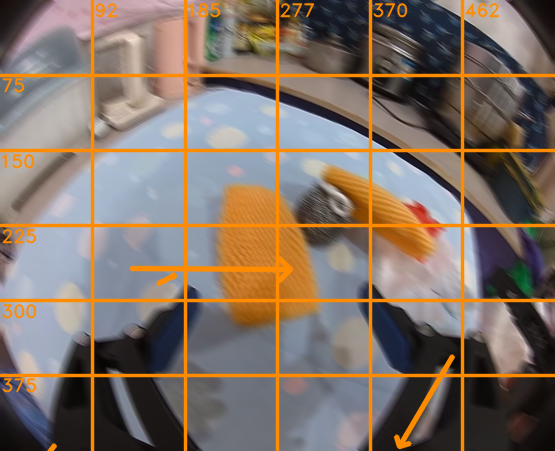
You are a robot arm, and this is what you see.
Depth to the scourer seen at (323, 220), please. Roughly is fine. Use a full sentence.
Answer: From where the picture was taken, the scourer seen at (323, 220) is about 19 cm away.
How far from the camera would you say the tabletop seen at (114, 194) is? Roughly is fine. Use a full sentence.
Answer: From the look of it, the tabletop seen at (114, 194) is 22 cm from the camera.
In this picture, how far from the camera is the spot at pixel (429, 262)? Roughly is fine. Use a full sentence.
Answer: The camera sees the spot at pixel (429, 262) at a depth of 23 cm.
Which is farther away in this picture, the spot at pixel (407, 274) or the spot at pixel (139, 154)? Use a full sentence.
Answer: When the spot at pixel (407, 274) and the spot at pixel (139, 154) are compared by camera distance, the farther is the spot at pixel (139, 154).
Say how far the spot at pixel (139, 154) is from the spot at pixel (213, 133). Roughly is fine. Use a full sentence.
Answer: The vector from the spot at pixel (139, 154) to the spot at pixel (213, 133) has a length of 12 cm.
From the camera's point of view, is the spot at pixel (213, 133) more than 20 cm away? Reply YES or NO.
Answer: YES
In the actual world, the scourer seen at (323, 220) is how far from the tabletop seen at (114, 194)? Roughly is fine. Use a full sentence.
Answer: Between the scourer seen at (323, 220) and the tabletop seen at (114, 194), the distance is 26 cm.
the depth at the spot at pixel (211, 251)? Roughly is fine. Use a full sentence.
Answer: From the look of it, the spot at pixel (211, 251) is 20 cm from the camera.
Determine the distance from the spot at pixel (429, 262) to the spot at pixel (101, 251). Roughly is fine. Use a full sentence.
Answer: Between the spot at pixel (429, 262) and the spot at pixel (101, 251), the distance is 40 cm.
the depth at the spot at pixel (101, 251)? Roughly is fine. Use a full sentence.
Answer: From the look of it, the spot at pixel (101, 251) is 17 cm from the camera.
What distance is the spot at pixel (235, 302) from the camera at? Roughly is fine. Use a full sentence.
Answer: From the look of it, the spot at pixel (235, 302) is 16 cm from the camera.
